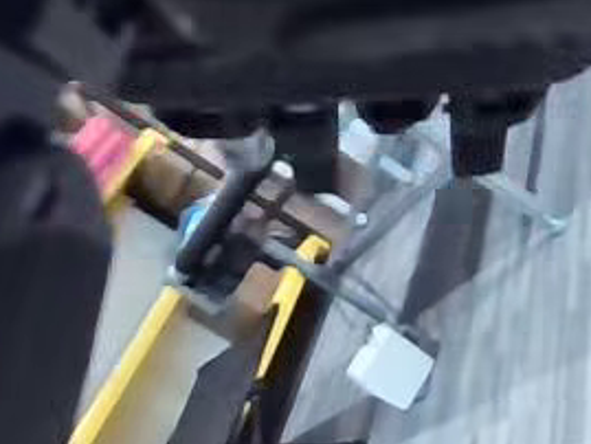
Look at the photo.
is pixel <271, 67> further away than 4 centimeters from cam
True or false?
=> True.
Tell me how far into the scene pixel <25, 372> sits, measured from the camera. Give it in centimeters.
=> Pixel <25, 372> appears at a camera distance of 6.6 centimeters.
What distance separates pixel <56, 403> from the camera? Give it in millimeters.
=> From where the picture was taken, pixel <56, 403> is about 71 millimeters away.
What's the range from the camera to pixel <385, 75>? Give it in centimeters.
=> Along the camera's viewing axis, pixel <385, 75> is 6.8 centimeters out.
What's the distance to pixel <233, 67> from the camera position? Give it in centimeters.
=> The estimated depth of pixel <233, 67> from the camera is 6.6 centimeters.
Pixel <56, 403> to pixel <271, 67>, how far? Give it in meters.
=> The straight-line distance between pixel <56, 403> and pixel <271, 67> is 0.043 meters.
